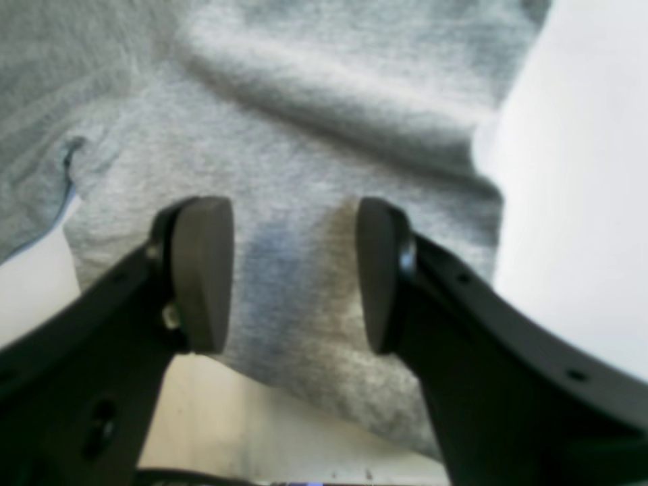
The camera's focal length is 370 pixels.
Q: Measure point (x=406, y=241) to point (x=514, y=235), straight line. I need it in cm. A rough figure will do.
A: ~5 centimetres
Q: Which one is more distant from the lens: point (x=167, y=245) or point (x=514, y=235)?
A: Point (x=514, y=235)
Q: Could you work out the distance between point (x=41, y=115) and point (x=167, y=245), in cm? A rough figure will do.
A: ~17 centimetres
